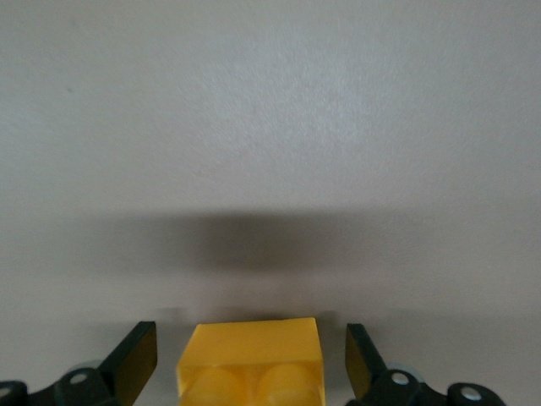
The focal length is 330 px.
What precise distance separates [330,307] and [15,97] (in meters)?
0.19

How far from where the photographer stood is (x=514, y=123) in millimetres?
158

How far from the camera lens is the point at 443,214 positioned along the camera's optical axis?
6.41 inches

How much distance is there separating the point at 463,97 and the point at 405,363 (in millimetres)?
138

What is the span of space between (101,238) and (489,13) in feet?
0.71

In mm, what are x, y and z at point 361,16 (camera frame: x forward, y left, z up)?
(153, -42, 90)

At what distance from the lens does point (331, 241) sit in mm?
165

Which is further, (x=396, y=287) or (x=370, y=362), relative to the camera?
(x=396, y=287)

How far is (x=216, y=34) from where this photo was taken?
15.4 cm

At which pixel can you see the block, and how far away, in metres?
[251,359], 0.134 metres

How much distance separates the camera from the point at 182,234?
16.5 cm

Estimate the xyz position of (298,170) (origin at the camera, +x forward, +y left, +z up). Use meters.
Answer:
(0.161, -0.013, 0.018)

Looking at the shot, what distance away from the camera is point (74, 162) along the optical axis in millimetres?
161

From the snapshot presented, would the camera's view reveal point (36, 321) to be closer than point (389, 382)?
No

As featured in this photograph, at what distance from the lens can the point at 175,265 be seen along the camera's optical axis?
16.7 centimetres

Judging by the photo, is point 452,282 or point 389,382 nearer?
point 389,382

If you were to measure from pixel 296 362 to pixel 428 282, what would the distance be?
0.269ft

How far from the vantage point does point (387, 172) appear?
16.1cm
